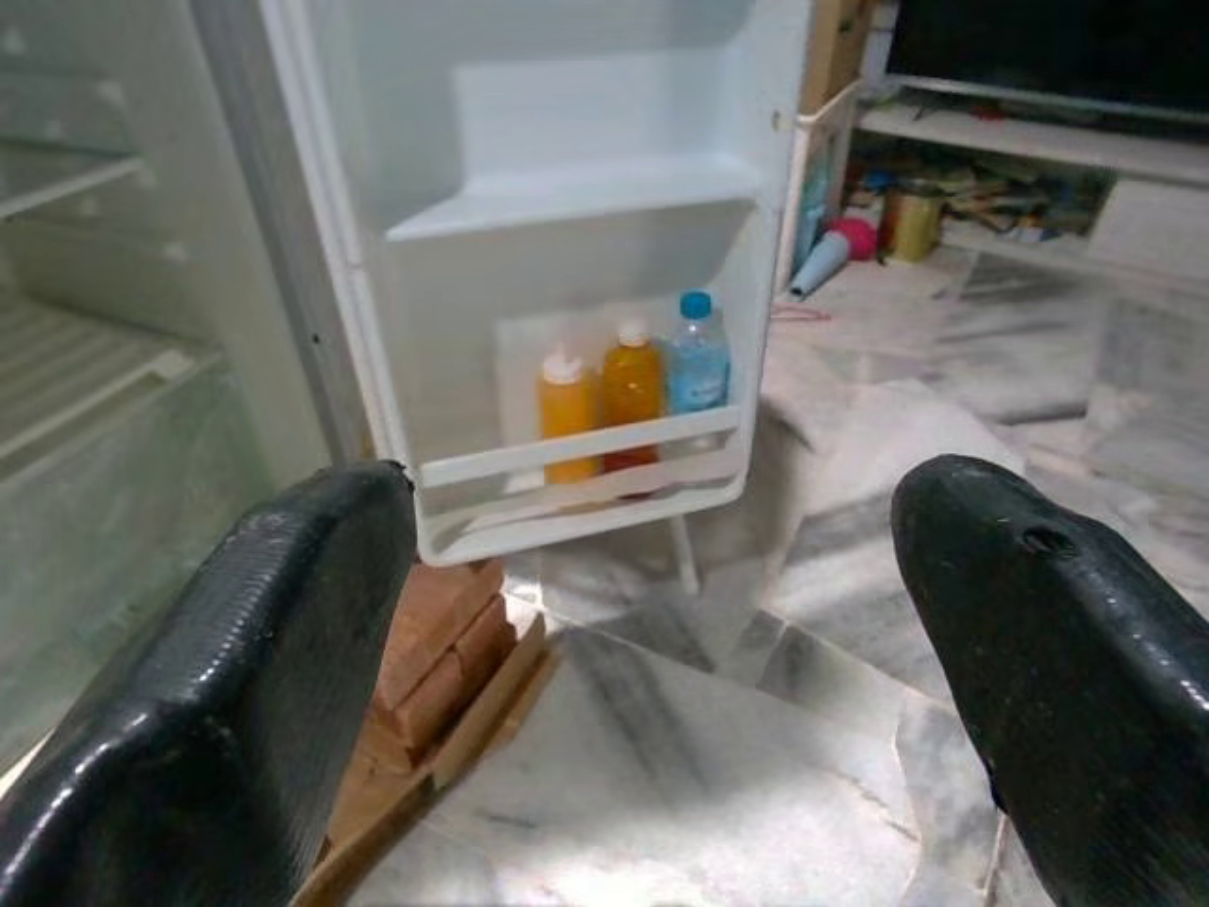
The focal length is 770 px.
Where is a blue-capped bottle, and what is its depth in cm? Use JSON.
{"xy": [698, 361], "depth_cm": 73.2}
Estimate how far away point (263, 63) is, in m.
0.526
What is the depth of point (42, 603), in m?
0.613
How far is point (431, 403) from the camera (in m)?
0.703
